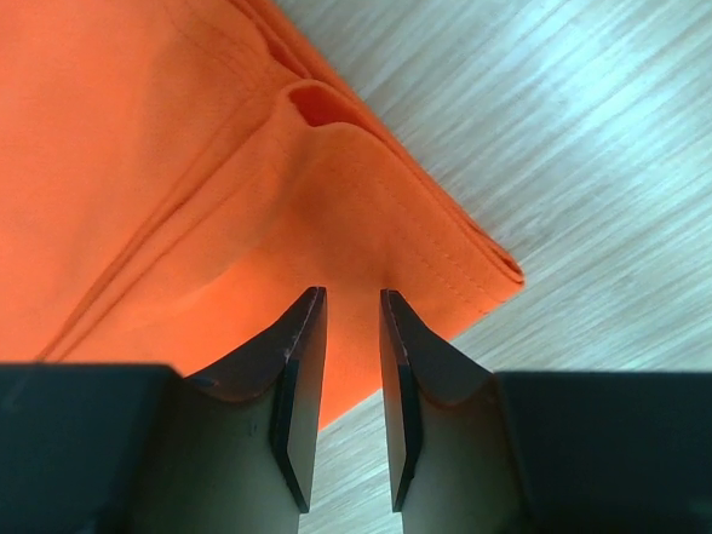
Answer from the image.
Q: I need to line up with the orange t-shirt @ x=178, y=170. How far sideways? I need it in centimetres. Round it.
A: Should be 6 cm left.
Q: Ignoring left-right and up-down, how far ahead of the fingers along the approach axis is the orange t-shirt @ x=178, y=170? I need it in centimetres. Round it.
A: Roughly 3 cm ahead of the tips.
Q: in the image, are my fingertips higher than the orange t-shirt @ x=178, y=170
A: No.
